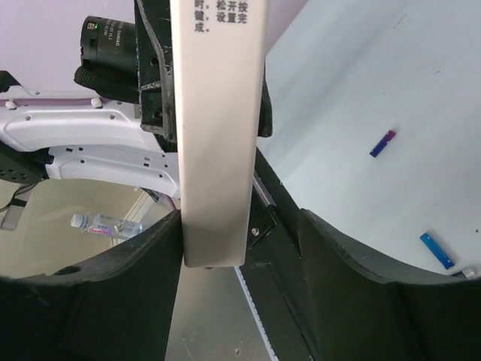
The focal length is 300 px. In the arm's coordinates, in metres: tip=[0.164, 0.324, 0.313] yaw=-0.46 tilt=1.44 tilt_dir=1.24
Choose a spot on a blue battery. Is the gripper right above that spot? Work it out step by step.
Blue battery: pixel (434, 248)
Going straight down, the gripper lands at: (422, 284)
Gap right in the image ≈ 0.025 m
Gap up in the image ≈ 0.036 m
Image right, in the arm's axes = (cos(yaw), sin(yaw)) = (cos(-0.46), sin(-0.46)) = (0.896, -0.444)
Image up, in the arm's axes = (-sin(yaw), cos(yaw)) = (0.444, 0.896)
Move = gap right * image right + gap up * image up = 0.025 * (0.896, -0.444) + 0.036 * (0.444, 0.896) = (0.038, 0.021) m
Target = tip + move = (0.164, 0.324) + (0.038, 0.021) = (0.202, 0.345) m
Length of the move = sqrt(0.038^2 + 0.021^2) = 0.043 m
Lined up (within 0.02 m)? 0.043 >= 0.02, so no
